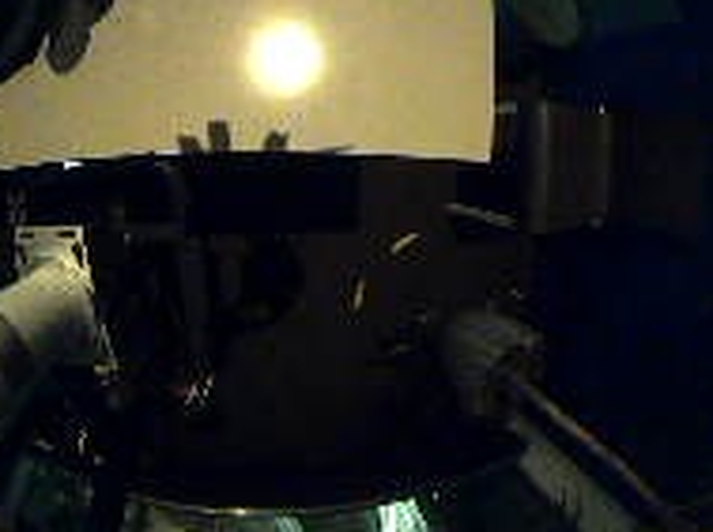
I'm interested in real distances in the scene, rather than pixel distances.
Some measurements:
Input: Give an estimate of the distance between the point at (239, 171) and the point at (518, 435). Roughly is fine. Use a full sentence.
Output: The vector from the point at (239, 171) to the point at (518, 435) has a length of 2.6 m.
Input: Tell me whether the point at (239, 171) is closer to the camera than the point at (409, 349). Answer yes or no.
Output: yes
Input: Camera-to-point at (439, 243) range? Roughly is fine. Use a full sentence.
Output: The point at (439, 243) is at a depth of 1.3 m.
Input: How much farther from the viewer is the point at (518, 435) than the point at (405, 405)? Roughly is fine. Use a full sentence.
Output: Measured from the camera, the point at (518, 435) sits behind the point at (405, 405) by 0.4 m.
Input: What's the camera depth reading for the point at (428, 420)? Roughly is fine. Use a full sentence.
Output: The range from the camera to the point at (428, 420) is 1.6 m.
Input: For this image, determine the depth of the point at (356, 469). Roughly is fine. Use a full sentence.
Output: The point at (356, 469) sits 1.6 m from the camera.
